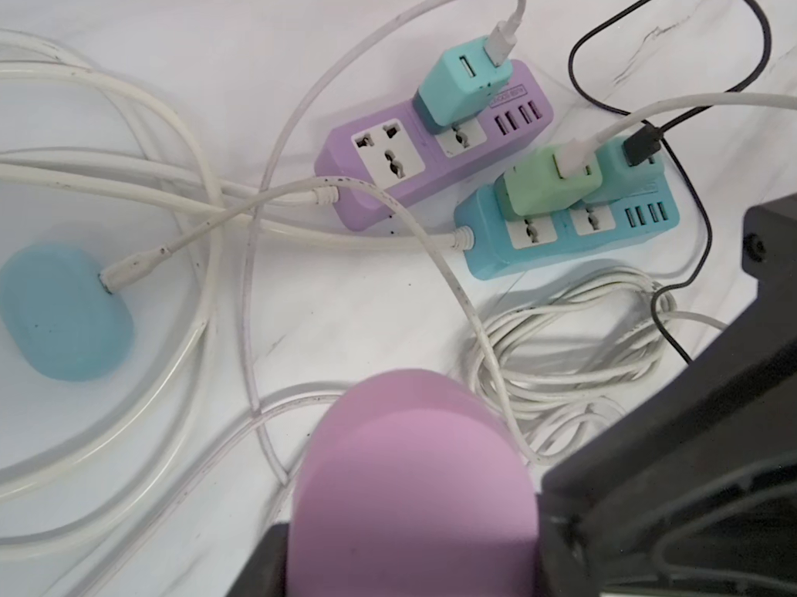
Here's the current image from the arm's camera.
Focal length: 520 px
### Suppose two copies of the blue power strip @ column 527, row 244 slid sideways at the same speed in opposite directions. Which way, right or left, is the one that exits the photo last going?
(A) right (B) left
(B)

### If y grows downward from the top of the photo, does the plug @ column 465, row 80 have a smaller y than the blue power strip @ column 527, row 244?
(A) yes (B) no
(A)

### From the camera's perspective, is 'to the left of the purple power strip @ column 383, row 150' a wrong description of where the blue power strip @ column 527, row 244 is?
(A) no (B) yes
(B)

